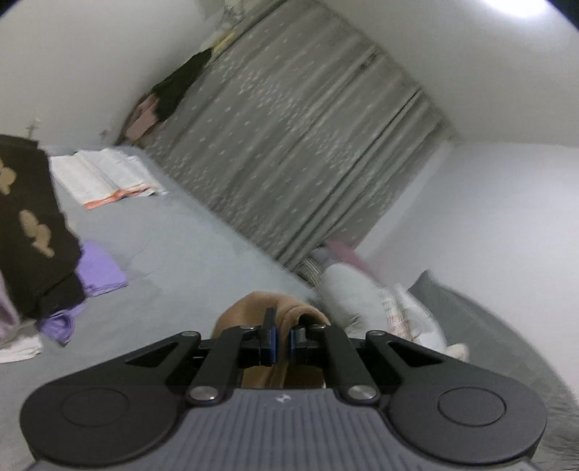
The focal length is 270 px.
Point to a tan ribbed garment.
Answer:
(253, 308)

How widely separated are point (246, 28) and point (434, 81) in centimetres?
199.1

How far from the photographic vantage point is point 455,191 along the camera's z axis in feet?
7.22

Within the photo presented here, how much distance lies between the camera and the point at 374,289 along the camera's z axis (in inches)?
49.52

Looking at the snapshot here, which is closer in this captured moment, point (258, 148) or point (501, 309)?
point (501, 309)

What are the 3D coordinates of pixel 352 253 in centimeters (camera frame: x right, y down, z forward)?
(71.9, 3.8, 272.8)

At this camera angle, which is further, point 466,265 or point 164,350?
point 466,265

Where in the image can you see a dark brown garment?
(28, 225)

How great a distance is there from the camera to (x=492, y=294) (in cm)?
130.3

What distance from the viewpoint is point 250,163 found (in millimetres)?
2444

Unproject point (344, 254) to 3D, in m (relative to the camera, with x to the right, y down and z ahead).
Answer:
(0.603, 0.040, 2.616)

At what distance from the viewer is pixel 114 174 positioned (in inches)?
36.55

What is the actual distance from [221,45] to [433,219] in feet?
8.81

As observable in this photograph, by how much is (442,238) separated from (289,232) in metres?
1.46

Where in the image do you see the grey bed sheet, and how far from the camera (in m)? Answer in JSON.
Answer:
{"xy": [180, 260], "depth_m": 0.879}

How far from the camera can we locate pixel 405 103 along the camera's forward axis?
2.35 meters

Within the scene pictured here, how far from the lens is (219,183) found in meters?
2.47

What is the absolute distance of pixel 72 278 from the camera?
15.41 inches

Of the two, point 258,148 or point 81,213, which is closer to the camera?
point 81,213

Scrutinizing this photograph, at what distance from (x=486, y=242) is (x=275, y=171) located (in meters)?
1.94
